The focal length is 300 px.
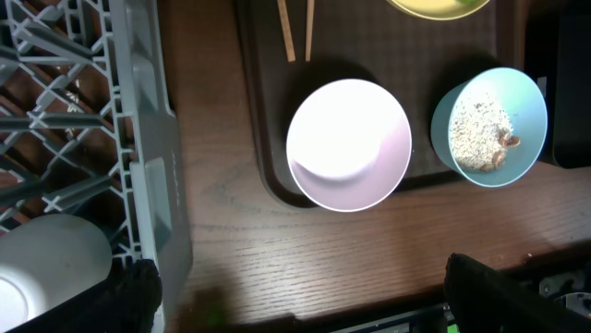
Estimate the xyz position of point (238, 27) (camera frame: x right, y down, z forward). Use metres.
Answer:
(-0.055, -0.132, 0.283)

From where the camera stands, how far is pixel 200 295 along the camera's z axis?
1.022ft

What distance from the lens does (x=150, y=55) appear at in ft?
0.723

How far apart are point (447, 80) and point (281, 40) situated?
0.189m

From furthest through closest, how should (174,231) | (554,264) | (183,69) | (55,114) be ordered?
1. (554,264)
2. (183,69)
3. (174,231)
4. (55,114)

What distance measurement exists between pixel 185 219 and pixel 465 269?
256 millimetres

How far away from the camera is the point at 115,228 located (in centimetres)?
28.2

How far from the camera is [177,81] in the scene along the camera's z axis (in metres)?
0.279

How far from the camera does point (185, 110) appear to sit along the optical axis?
28.4 cm

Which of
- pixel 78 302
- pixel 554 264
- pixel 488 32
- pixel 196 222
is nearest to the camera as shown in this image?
pixel 78 302

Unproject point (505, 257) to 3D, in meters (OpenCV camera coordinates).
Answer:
(0.270, 0.117, 0.385)

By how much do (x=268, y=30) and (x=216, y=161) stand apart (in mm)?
136

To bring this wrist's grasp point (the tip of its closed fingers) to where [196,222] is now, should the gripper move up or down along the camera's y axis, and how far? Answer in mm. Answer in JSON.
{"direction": "down", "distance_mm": 22}

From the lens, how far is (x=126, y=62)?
180 mm

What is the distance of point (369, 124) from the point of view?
30.4cm

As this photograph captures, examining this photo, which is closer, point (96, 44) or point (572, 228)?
point (96, 44)

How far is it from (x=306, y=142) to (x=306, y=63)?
79 mm

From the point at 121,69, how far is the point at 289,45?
0.525ft

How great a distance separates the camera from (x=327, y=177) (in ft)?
1.033

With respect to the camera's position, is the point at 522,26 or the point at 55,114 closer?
the point at 55,114

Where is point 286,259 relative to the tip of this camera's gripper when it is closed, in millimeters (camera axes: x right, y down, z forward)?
(-10, 66, 230)

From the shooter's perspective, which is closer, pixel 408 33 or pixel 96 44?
pixel 96 44

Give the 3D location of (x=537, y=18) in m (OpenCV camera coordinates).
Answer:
(0.275, -0.170, 0.340)

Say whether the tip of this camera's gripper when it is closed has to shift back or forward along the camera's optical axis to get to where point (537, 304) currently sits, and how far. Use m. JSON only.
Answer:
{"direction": "back", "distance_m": 0.035}

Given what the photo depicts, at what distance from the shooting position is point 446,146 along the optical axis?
0.309 m

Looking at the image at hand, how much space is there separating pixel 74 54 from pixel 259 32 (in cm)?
15.2

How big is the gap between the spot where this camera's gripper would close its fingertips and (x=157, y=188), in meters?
0.169
